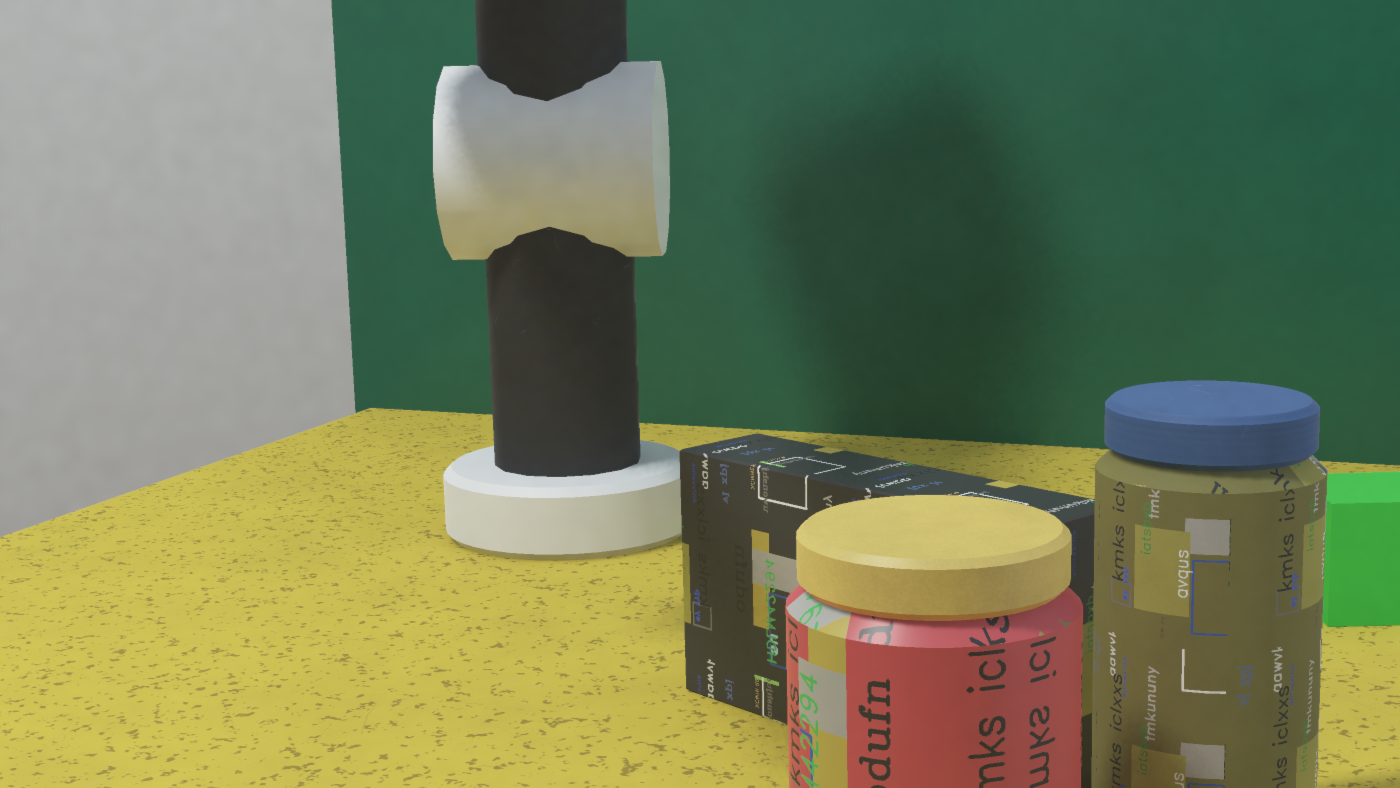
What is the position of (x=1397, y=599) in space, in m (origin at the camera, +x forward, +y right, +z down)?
(0.785, 0.279, 0.082)

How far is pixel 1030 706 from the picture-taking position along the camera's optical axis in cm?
46.7

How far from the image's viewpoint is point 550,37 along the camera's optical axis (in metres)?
0.897

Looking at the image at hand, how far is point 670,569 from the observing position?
897 mm

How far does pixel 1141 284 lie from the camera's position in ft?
3.609

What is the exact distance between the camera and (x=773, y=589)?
2.255 ft

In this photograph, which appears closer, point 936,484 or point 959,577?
point 959,577

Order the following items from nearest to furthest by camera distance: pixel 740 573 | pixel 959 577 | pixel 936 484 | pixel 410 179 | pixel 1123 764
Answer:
pixel 959 577 < pixel 1123 764 < pixel 936 484 < pixel 740 573 < pixel 410 179

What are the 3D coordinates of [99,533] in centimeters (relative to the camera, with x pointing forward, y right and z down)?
(99.1, -30.3, 7.0)

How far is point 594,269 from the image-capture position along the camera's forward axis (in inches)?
36.20

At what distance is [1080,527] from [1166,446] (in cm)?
8.2

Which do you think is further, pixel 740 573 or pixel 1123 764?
pixel 740 573

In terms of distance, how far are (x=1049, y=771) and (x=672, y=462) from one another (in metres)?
0.497

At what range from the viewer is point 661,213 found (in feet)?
3.059

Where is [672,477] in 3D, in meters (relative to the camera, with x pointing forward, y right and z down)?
(0.938, -0.013, 0.040)

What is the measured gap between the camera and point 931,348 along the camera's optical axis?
115.3cm

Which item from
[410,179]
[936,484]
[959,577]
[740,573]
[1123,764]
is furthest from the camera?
[410,179]

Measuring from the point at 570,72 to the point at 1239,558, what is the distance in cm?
46.9

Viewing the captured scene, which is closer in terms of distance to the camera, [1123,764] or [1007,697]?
[1007,697]

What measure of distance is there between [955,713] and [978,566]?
0.115 ft

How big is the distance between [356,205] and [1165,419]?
33.21 inches

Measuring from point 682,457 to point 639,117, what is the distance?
0.765ft

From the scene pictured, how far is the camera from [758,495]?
27.02 inches
